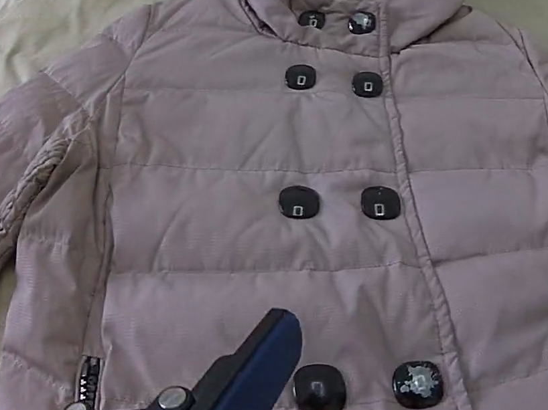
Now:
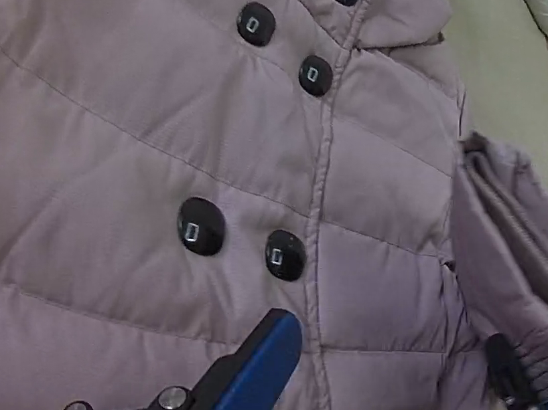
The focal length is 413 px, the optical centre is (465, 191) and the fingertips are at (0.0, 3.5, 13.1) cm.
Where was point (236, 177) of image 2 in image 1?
[320, 166]
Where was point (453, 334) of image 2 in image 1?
out of view
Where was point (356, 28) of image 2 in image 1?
[386, 40]
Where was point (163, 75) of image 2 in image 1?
[241, 131]
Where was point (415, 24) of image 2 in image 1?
[433, 11]
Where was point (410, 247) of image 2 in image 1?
[517, 165]
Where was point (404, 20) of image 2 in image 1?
[421, 14]
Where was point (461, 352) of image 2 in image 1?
out of view
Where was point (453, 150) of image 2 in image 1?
[529, 78]
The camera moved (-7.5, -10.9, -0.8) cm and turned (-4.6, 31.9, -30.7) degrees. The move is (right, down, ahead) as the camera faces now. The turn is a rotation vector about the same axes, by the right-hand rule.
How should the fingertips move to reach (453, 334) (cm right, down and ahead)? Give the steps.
Match in image 1: out of view, so can't triangulate
Depth ~ 30.0 cm
Right of the camera ~ -0.9 cm
Down from the camera ~ 10.9 cm
Offset = (right, down, depth) - fingertips = (-0.9, 10.9, 30.0) - (0.0, 3.5, 13.1) = (-0.9, 7.4, 16.9) cm
Would closing now pinch that exact spot? no
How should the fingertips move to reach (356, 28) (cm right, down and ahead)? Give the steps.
Match in image 1: (386, 40)
Lens distortion: large, but it mostly cancels out here
With the camera's turn undone = (386, 40) rotated by (4.6, -31.9, 30.7) degrees = (233, -138)
Disparity in y = -138 - 28 = -166 px
Pixels from centre = -138 - 191 = -329 px
Depth = (focal length * move down - pixels from centre * move ahead) / disparity = (413 * (-10.9) - (-329) * (-0.8)) / (-166) = (-4501.7 - 263.2) / (-166) = -4764.9 / (-166) = 28.7 cm
Right of the camera ~ -8.2 cm
Down from the camera ~ -12.3 cm
Offset = (right, down, depth) - fingertips = (-8.2, -12.3, 28.7) - (0.0, 3.5, 13.1) = (-8.2, -15.8, 15.6) cm
Would closing now pinch that exact spot? no
